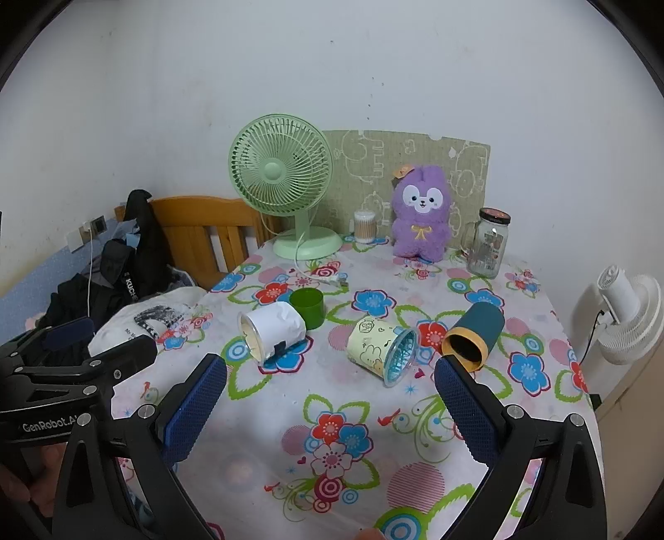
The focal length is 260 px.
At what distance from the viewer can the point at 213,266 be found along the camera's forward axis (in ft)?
2.983

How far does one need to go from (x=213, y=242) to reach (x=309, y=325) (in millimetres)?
679

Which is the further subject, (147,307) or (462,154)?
(147,307)

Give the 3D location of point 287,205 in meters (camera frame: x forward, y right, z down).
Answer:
(0.498, -0.086, -0.161)

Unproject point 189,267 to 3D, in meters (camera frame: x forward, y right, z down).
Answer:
(0.950, -0.588, -0.072)

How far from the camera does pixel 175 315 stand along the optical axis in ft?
1.915

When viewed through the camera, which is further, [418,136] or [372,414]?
[418,136]

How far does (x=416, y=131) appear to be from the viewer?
1.651ft

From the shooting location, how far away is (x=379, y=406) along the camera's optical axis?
0.270 meters

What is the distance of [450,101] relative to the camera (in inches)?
17.09

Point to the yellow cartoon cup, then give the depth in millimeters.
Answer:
[382,348], 272 millimeters

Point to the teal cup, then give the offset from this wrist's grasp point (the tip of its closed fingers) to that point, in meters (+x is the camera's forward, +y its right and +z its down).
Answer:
(475,337), offset (0.147, 0.180, 0.029)

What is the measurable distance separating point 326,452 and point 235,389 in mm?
144

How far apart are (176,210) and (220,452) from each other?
0.867m

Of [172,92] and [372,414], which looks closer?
[372,414]

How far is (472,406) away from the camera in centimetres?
7.2

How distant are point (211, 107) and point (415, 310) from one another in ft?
2.663

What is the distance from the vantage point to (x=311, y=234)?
654mm

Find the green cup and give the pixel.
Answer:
[308, 307]

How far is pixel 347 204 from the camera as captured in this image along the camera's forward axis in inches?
26.02
